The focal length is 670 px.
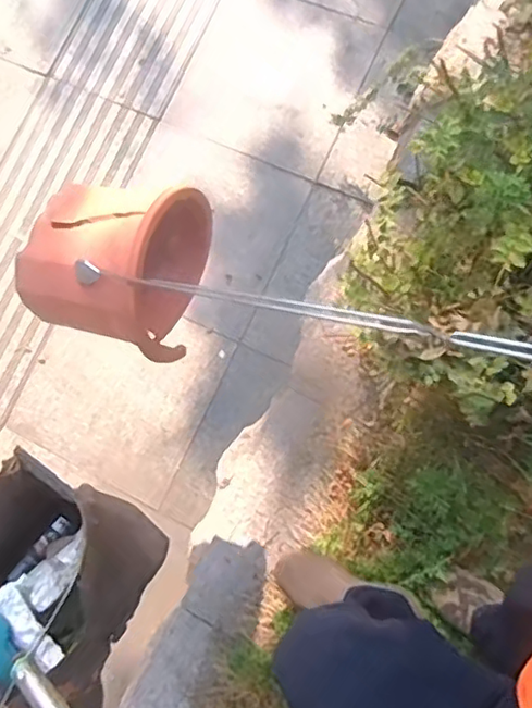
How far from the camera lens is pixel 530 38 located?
4.729 ft

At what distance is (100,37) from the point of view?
1742 mm

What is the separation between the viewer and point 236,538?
124.5 cm

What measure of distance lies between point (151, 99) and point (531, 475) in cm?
128.3

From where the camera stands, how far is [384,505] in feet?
3.97

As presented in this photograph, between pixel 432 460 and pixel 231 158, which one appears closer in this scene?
pixel 432 460

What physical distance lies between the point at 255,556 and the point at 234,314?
0.61 meters

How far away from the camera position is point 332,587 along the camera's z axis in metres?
1.13

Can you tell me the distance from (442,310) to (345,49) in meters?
1.03

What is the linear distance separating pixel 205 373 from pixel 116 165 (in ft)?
1.95

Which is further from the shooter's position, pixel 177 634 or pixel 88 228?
pixel 177 634

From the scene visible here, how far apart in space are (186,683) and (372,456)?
0.51 meters

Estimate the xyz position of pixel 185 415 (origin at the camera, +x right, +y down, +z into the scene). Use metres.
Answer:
(-0.191, 0.143, 1.557)

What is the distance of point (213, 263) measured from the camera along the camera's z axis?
164.9 cm

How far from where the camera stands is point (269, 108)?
5.718 feet

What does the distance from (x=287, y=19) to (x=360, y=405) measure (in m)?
1.09

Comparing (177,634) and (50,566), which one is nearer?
(50,566)

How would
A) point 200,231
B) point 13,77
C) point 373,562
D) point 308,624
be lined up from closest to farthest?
point 308,624 < point 200,231 < point 373,562 < point 13,77

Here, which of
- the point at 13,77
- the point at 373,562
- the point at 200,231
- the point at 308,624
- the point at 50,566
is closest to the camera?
the point at 308,624

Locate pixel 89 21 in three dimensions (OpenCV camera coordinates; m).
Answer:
(-0.479, -0.906, 1.738)

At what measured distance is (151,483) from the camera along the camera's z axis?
4.989ft

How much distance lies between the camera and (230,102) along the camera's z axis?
174.2cm

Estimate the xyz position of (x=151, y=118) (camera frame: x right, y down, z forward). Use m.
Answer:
(-0.305, -0.630, 1.728)
